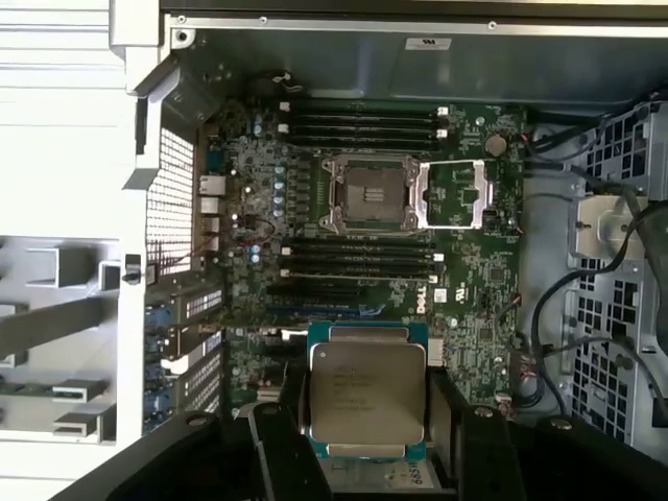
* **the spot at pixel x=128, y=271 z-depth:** 26 centimeters.
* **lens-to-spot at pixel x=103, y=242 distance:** 43 centimeters.
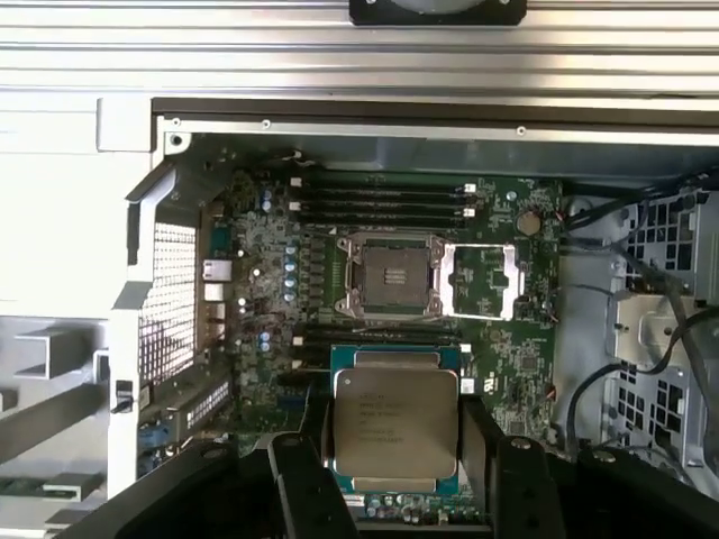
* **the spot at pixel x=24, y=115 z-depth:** 42 centimeters.
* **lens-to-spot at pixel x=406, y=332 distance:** 39 centimeters.
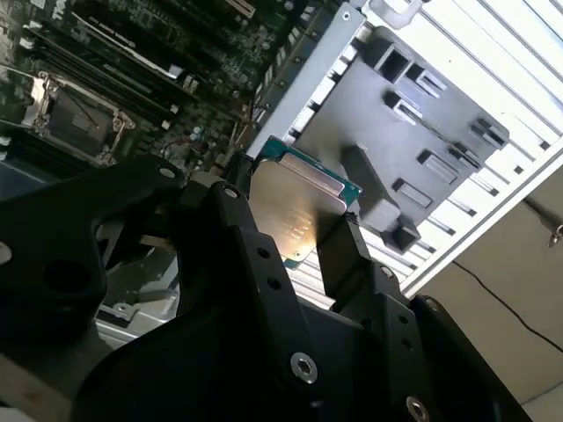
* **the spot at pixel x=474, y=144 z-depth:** 43 centimeters.
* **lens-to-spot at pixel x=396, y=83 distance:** 39 centimeters.
